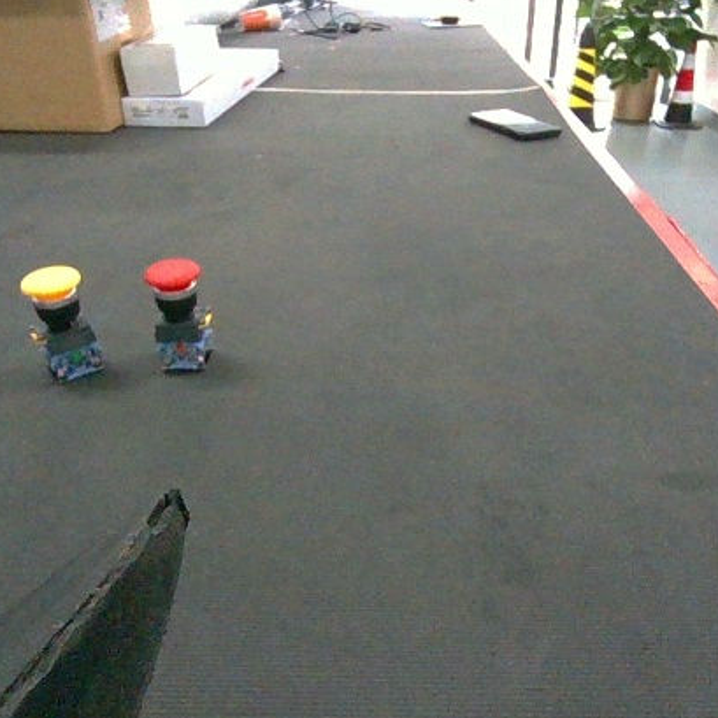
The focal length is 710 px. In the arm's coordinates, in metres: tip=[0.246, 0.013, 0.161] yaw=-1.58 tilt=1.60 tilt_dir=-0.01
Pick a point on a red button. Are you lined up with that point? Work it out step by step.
Red button: pixel (174, 274)
Spot straight below the gripper: below the image
Offset right in the image ≈ -0.172 m
Offset up in the image ≈ 0.375 m
Image right, in the arm's axes = (cos(yaw), sin(yaw)) = (cos(-1.58), sin(-1.58)) = (-0.009, -1.000)
Image up, in the arm's axes = (-sin(yaw), cos(yaw)) = (1.000, -0.009)
Move = offset right × image right + offset up × image up = -0.172 × (-0.009, -1.000) + 0.375 × (1.000, -0.009) = (0.377, 0.169) m
Goal = tip + move = (0.246, 0.013) + (0.377, 0.169) = (0.623, 0.182) m
Distance to move = √(0.377² + 0.169²) = 0.413 m
Lined up (within 0.02 m)? 0.413 ≥ 0.02, so no
